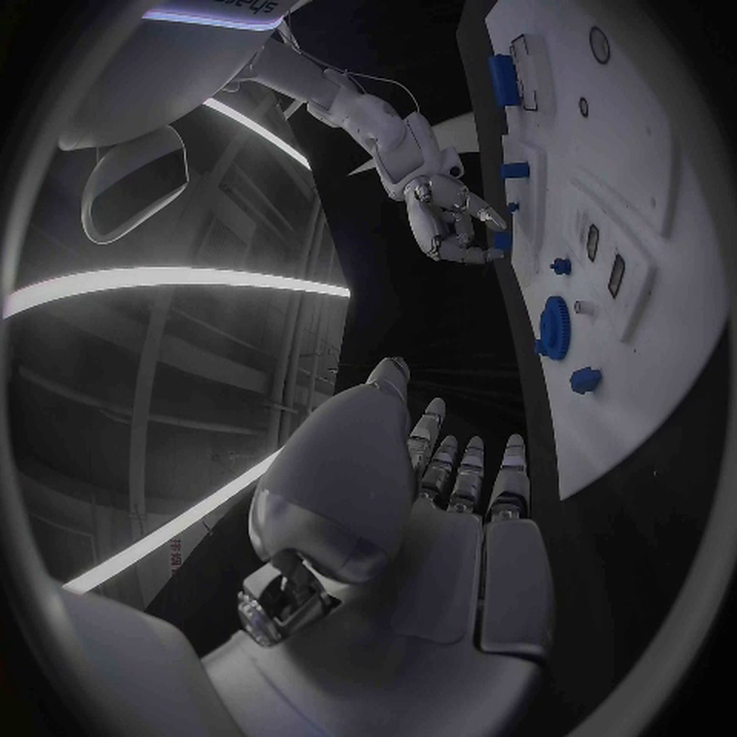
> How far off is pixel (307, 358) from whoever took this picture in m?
Approx. 3.1 meters
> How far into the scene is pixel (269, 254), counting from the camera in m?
Approx. 2.5 meters
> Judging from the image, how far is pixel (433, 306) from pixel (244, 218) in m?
Approx. 2.5 meters
